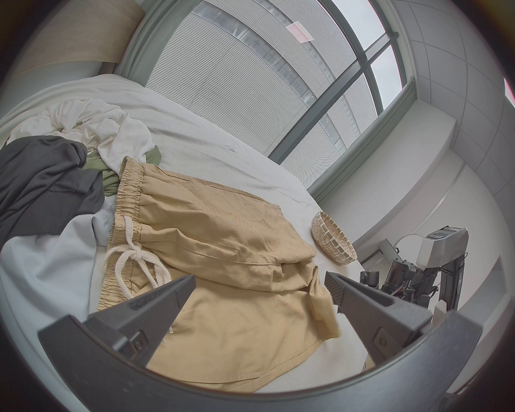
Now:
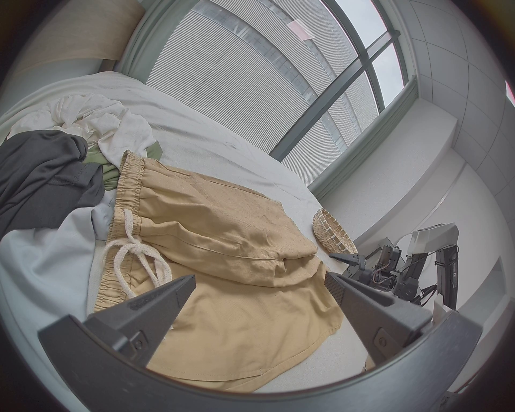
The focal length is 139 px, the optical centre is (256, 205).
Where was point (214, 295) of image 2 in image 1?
[213, 299]
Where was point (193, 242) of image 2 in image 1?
[192, 248]
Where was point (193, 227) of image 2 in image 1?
[192, 234]
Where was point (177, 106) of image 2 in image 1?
[176, 110]
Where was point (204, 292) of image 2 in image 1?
[203, 297]
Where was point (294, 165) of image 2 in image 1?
[292, 168]
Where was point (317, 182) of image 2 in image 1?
[316, 184]
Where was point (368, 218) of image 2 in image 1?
[367, 220]
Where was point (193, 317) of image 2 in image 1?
[192, 321]
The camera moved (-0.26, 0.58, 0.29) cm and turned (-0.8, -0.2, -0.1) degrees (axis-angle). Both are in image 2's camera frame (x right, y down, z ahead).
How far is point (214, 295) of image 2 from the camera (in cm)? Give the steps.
Match in image 1: (213, 299)
Lens distortion: too large to triangulate
Estimated depth ≈ 15.8 cm
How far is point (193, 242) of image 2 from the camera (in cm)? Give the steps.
Match in image 1: (192, 248)
Lens distortion: too large to triangulate
Estimated depth ≈ 15.0 cm
